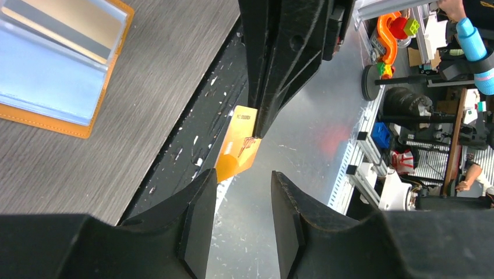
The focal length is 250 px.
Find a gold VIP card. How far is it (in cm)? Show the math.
Location: (240, 145)
Edge pixels: (229, 177), (253, 108)
Span in pixels = √((253 - 229)² + (177 - 108)²) = 73 px
True span ≈ 5.2 cm
Distance = focal length · true span / span in pixels = 250 · 5.2 / 73 = 17.8 cm
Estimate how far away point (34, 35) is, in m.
0.229
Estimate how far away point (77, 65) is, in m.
0.254
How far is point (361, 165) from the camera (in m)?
0.792
